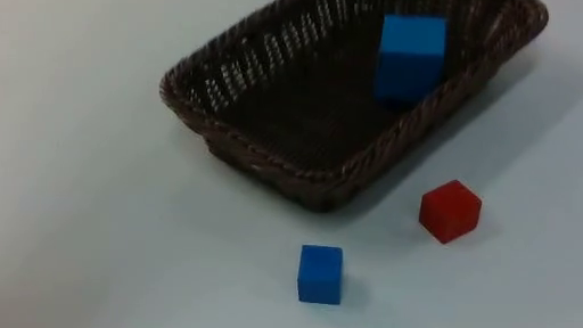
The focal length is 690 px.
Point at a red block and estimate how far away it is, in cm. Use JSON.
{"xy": [450, 207], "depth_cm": 49.0}
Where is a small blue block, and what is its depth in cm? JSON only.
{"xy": [321, 263], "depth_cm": 46.4}
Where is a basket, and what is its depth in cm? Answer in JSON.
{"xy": [276, 93], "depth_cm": 61.9}
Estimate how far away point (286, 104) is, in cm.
61.0
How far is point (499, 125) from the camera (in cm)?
58.3
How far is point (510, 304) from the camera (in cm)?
46.4
